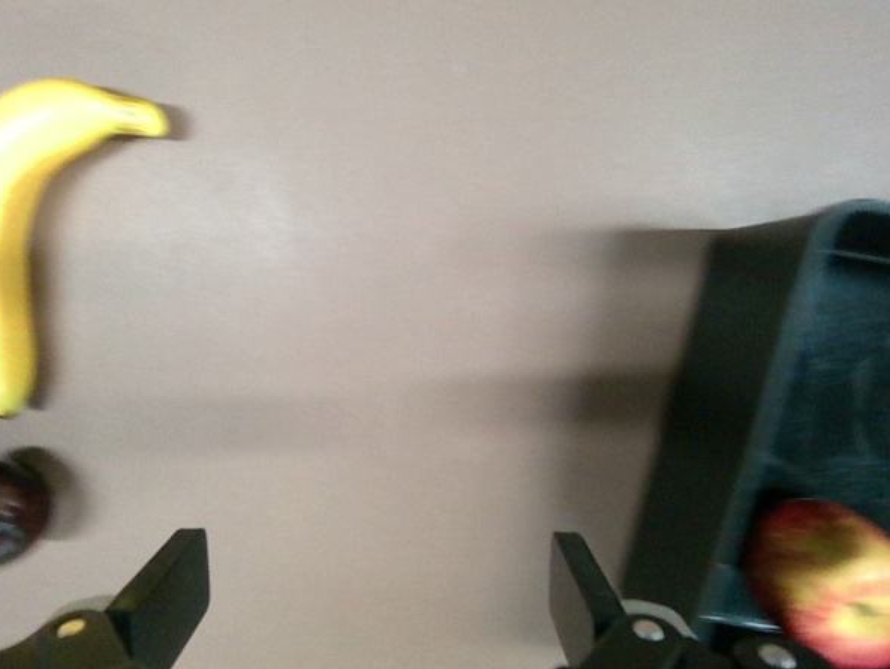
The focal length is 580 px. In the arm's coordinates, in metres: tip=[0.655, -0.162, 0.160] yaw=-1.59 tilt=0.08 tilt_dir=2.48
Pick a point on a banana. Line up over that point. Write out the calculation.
Banana: pixel (2, 159)
Where the gripper would land: (411, 406)
Gap right in the image ≈ -0.195 m
Gap up in the image ≈ 0.136 m
Image right, in the arm's axes = (cos(yaw), sin(yaw)) = (cos(-1.59), sin(-1.59)) = (-0.019, -1.000)
Image up, in the arm's axes = (-sin(yaw), cos(yaw)) = (1.000, -0.019)
Move = gap right * image right + gap up * image up = -0.195 * (-0.019, -1.000) + 0.136 * (1.000, -0.019) = (0.140, 0.192) m
Goal = tip + move = (0.655, -0.162) + (0.140, 0.192) = (0.795, 0.030) m
Length of the move = sqrt(0.140^2 + 0.192^2) = 0.238 m
Lined up to begin with (within 0.02 m)? 0.238 >= 0.02, so no
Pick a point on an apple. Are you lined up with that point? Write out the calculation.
Apple: pixel (815, 557)
Where the gripper would land: (411, 406)
Gap right in the image ≈ 0.194 m
Gap up in the image ≈ -0.061 m
Image right, in the arm's axes = (cos(yaw), sin(yaw)) = (cos(-1.59), sin(-1.59)) = (-0.019, -1.000)
Image up, in the arm's axes = (-sin(yaw), cos(yaw)) = (1.000, -0.019)
Move = gap right * image right + gap up * image up = 0.194 * (-0.019, -1.000) + (-0.061) * (1.000, -0.019) = (-0.065, -0.193) m
Goal = tip + move = (0.655, -0.162) + (-0.065, -0.193) = (0.590, -0.355) m
Length of the move = sqrt((-0.065)^2 + (-0.193)^2) = 0.204 m
Lined up (within 0.02 m)? 0.204 >= 0.02, so no
